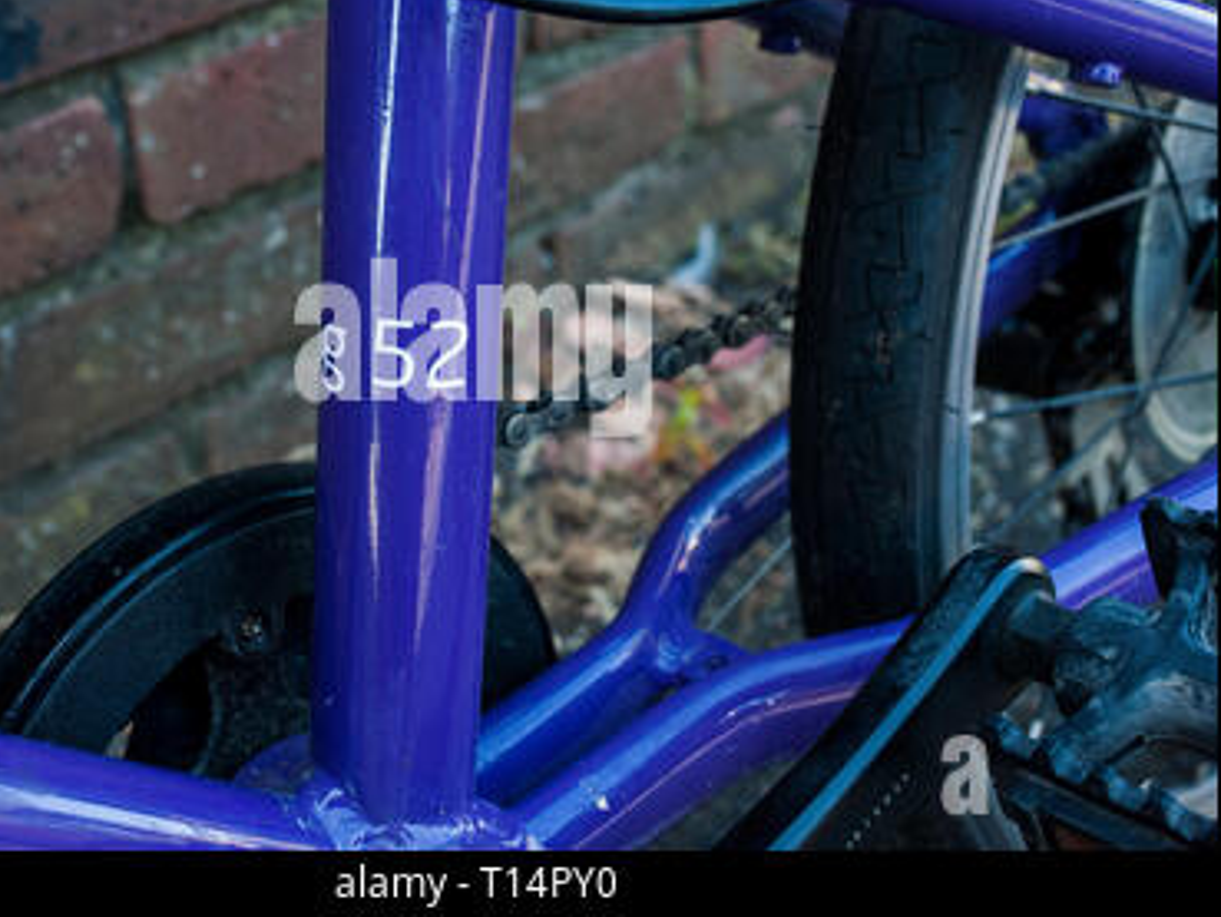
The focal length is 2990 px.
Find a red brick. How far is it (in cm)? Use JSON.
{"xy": [124, 349], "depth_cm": 104.1}
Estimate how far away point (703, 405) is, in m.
1.22
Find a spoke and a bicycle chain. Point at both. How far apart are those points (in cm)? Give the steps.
Spoke: at (1083, 216), depth ≈ 90.2 cm
Bicycle chain: at (660, 369), depth ≈ 84.1 cm
Difference in the image plane ≈ 13.9 cm
Depth difference = 90.2 - 84.1 = 6.1 cm
Straight-line distance = √(difference in the image plane² + depth difference²) = √(13.9² + 6.1²) = 15.2 cm
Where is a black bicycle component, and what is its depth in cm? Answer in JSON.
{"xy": [200, 633], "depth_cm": 75.0}
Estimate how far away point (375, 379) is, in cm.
68.3
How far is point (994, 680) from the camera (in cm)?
73.8
